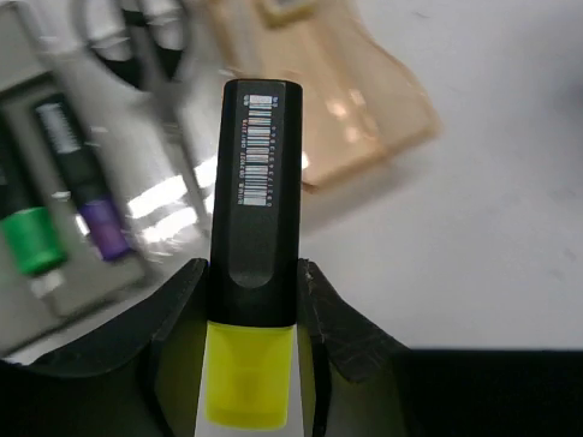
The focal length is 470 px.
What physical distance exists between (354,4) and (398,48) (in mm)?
43

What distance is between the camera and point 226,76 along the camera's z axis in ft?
0.99

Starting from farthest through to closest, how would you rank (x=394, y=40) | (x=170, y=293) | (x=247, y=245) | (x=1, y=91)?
(x=394, y=40)
(x=1, y=91)
(x=247, y=245)
(x=170, y=293)

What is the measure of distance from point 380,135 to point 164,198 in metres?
0.14

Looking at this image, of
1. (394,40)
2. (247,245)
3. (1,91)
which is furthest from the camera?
(394,40)

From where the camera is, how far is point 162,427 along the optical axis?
0.302 feet

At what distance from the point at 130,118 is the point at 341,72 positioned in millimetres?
140

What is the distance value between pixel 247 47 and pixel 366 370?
0.28 m

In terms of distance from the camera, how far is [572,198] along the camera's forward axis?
12.60 inches

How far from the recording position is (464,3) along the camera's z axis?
33.0cm

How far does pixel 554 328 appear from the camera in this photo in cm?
30.7

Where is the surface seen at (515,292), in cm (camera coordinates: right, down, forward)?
(14.3, 4.7, 30.7)

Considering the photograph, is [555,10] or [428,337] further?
[555,10]

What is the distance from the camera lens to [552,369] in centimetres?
3.4

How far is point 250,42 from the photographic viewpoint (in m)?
0.31

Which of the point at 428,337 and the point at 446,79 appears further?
the point at 446,79

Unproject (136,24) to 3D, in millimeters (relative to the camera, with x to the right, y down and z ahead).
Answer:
(-86, -108, 256)

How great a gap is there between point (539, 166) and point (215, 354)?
0.884 feet

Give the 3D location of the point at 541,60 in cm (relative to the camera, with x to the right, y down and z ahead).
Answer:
(17.2, -10.9, 33.1)

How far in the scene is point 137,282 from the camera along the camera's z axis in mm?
279

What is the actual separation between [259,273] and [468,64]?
25.3 cm

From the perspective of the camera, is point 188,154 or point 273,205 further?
point 188,154

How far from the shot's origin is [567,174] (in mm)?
322
